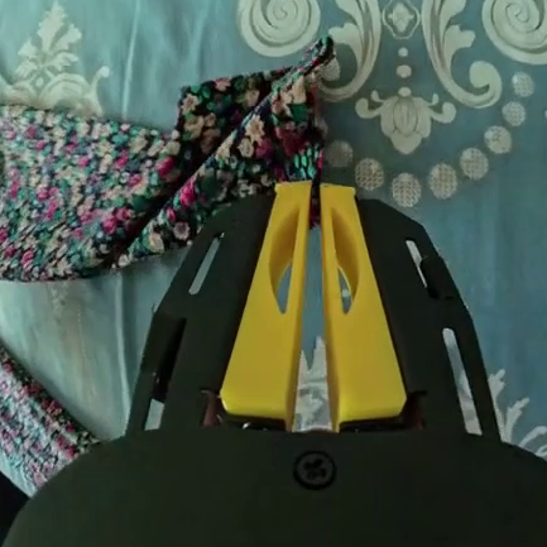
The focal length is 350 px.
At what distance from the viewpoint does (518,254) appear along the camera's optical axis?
0.740ft

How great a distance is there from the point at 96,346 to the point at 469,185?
1.376 ft

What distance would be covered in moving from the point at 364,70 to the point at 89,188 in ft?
1.016

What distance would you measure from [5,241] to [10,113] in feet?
0.624

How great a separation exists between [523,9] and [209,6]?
296 mm

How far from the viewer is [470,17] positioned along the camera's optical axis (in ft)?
0.669

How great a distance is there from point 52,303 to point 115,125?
244mm

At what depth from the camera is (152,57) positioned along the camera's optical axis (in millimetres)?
314

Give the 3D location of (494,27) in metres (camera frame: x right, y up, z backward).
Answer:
(0.176, 0.190, -0.198)

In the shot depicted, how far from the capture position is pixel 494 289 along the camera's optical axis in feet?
0.773

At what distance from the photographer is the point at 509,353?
0.237m

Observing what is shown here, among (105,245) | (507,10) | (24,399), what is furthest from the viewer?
(24,399)

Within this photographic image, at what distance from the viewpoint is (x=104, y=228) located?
333 mm

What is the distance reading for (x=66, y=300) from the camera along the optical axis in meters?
0.407

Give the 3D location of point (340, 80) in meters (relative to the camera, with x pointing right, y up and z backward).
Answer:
(0.053, 0.154, -0.251)

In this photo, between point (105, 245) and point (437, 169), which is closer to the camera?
point (437, 169)

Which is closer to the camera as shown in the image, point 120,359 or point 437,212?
point 437,212

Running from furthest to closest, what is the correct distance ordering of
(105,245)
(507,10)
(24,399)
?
1. (24,399)
2. (105,245)
3. (507,10)

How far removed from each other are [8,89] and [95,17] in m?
0.217

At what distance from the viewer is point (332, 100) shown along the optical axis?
0.256m

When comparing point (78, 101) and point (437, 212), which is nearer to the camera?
point (437, 212)

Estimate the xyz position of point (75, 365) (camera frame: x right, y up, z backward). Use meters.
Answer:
(-0.253, -0.126, -0.418)

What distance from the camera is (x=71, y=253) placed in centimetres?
36.4
